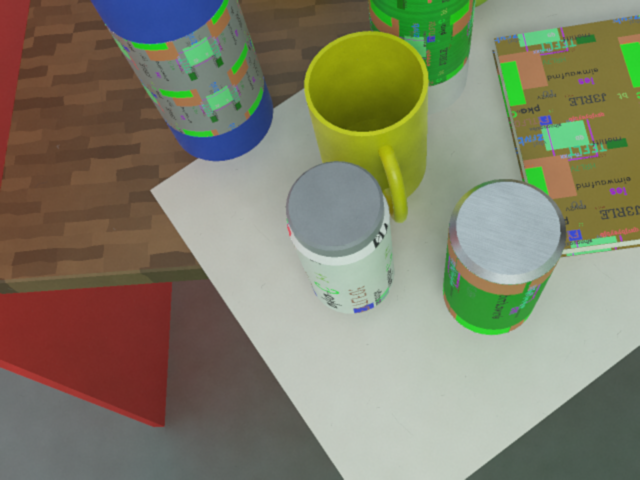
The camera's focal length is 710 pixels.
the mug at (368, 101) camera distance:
56 centimetres.
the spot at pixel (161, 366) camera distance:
128 centimetres.
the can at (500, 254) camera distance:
40 centimetres.
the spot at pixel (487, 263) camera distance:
40 centimetres.
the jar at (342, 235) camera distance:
41 centimetres.
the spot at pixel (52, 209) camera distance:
59 centimetres.
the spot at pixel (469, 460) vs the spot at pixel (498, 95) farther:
The spot at pixel (498, 95).
